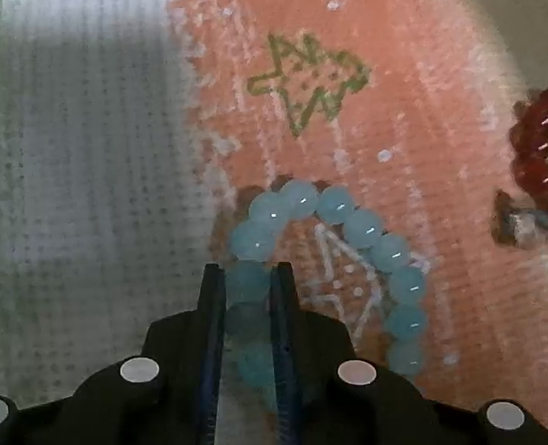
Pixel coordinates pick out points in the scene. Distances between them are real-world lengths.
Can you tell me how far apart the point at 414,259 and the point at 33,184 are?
118 millimetres

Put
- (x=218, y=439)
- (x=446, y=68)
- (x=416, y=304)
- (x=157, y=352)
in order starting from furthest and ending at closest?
1. (x=446, y=68)
2. (x=416, y=304)
3. (x=218, y=439)
4. (x=157, y=352)

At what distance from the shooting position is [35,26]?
0.146 meters

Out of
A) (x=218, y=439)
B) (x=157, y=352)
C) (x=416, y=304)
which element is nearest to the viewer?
(x=157, y=352)

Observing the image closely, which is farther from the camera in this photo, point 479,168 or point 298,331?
point 479,168

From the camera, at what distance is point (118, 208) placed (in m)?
0.135

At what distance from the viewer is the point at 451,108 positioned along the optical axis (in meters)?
0.164

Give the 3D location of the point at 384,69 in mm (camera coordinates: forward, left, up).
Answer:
(164, -40, 54)

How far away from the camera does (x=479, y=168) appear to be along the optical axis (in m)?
0.159

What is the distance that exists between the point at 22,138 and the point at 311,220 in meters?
0.094

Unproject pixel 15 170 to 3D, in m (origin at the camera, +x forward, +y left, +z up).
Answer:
(0.132, 0.079, 0.014)

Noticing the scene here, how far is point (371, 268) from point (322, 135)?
0.148 ft

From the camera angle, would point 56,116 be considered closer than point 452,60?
Yes

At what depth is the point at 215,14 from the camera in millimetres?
159

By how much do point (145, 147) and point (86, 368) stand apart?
6.8cm

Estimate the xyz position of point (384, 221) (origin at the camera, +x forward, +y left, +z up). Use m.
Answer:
(0.148, -0.034, 0.000)

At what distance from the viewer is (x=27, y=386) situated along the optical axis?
0.116 meters

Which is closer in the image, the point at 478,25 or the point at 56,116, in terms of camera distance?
the point at 56,116

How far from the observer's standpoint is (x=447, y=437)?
7.1 centimetres

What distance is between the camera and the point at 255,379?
0.420 feet

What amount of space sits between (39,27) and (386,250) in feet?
0.459

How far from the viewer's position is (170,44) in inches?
6.02

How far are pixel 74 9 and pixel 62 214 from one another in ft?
0.254
